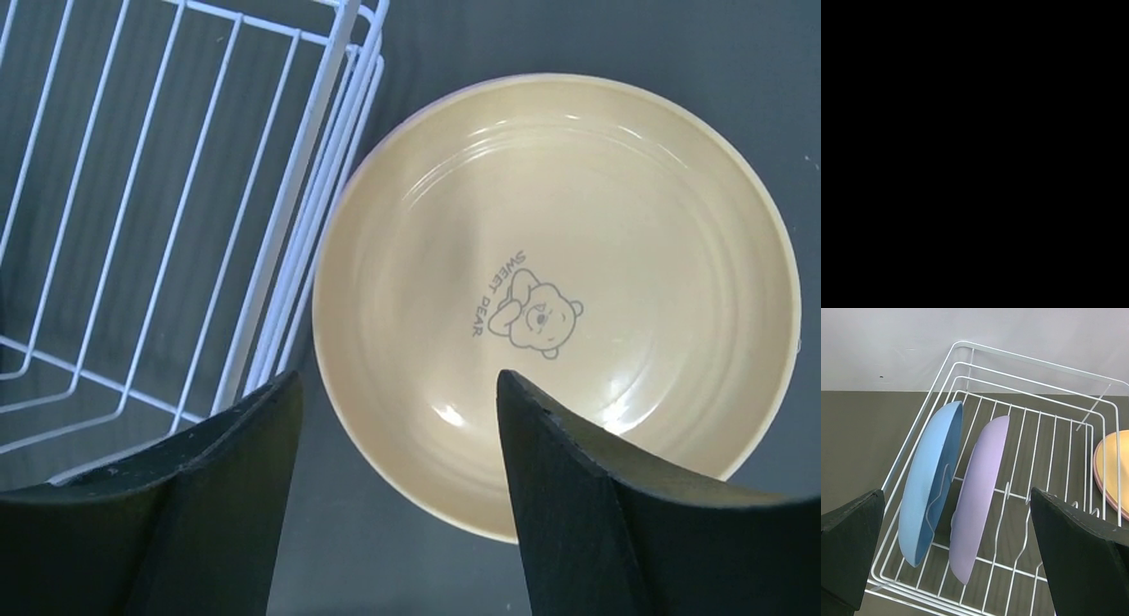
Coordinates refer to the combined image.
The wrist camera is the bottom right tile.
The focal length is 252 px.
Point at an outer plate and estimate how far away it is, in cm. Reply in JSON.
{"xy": [928, 481], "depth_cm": 21.4}
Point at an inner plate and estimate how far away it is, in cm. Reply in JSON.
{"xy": [980, 495], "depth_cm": 21.7}
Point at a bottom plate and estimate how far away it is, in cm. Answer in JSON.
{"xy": [1125, 478], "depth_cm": 43.9}
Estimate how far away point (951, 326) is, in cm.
40.4
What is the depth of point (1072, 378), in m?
0.51
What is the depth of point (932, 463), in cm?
21.8
